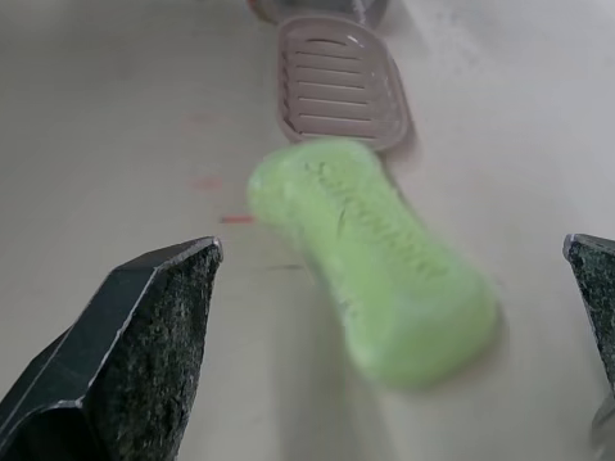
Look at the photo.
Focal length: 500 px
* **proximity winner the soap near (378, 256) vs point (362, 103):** soap near (378, 256)
